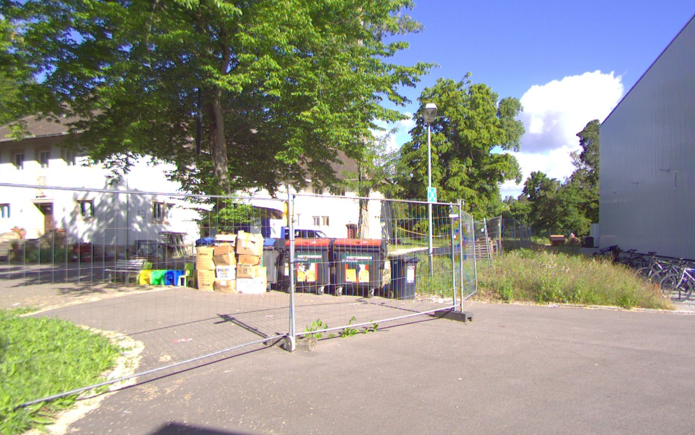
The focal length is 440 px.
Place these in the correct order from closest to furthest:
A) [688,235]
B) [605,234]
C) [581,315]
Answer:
[581,315], [688,235], [605,234]

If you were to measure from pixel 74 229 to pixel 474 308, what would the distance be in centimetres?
2685

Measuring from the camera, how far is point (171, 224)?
101ft

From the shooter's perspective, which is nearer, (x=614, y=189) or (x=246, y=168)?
(x=246, y=168)

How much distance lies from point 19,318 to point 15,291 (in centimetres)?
712

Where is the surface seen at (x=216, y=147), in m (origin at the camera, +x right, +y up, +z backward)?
(-4.09, 2.08, -13.63)

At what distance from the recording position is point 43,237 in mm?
26130

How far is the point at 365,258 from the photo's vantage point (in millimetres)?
11034

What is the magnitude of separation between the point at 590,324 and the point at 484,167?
4132 cm

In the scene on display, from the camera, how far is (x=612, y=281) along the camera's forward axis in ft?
35.3

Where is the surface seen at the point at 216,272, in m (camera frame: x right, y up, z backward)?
(-3.58, -1.44, -11.83)

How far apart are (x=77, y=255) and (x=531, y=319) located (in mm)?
24117

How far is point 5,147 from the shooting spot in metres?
29.6

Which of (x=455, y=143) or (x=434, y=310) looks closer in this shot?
(x=434, y=310)

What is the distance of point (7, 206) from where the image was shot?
3218cm

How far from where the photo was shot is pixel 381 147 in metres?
21.9

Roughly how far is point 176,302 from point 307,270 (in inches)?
131

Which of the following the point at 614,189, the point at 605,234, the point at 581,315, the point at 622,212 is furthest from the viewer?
the point at 605,234

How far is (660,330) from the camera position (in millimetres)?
7106

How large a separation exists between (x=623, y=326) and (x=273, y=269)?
8.20 meters

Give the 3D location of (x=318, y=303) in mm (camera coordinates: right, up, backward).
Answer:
(-644, -1802, -9559)

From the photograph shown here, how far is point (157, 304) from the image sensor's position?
945cm

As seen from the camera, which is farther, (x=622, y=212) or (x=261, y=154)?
(x=622, y=212)
